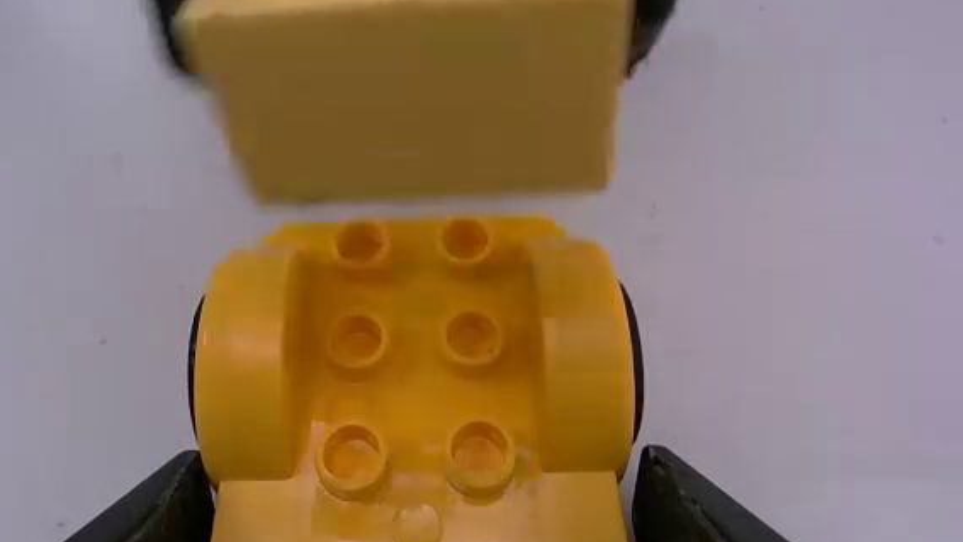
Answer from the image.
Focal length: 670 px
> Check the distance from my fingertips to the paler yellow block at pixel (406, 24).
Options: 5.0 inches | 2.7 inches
2.7 inches
